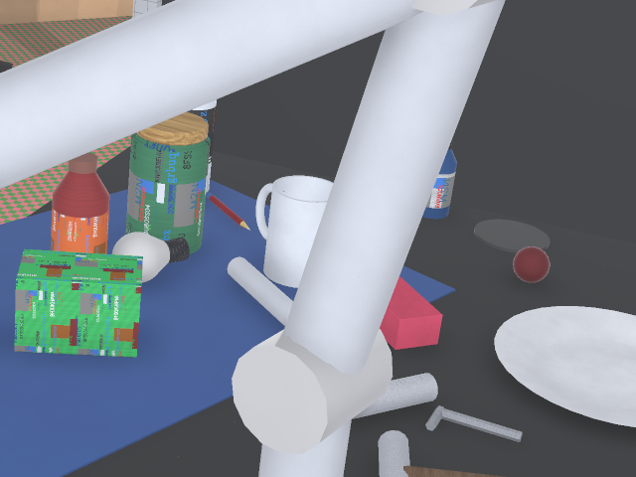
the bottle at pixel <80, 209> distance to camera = 128.6 centimeters
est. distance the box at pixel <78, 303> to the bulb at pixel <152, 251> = 16.6 centimeters
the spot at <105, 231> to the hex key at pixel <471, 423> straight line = 43.7 centimeters
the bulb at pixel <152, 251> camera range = 132.7 centimeters
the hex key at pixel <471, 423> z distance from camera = 116.0 centimeters
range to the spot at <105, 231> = 131.9 centimeters
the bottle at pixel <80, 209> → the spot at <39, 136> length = 57.9 centimeters
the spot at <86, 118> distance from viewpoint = 71.4 centimeters
